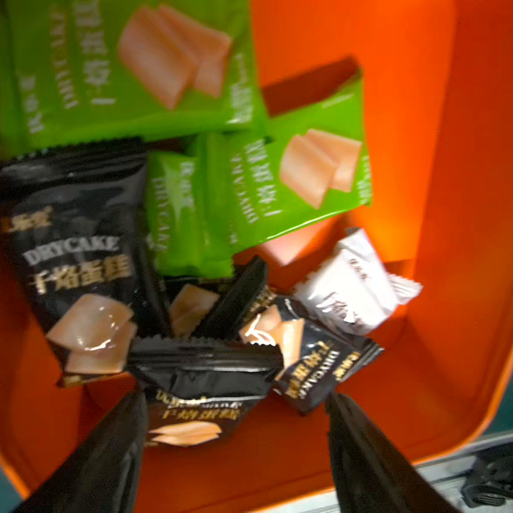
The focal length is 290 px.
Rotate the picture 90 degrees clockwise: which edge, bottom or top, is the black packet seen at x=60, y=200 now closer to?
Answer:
top
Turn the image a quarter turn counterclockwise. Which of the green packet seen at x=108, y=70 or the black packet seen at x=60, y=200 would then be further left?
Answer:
the green packet
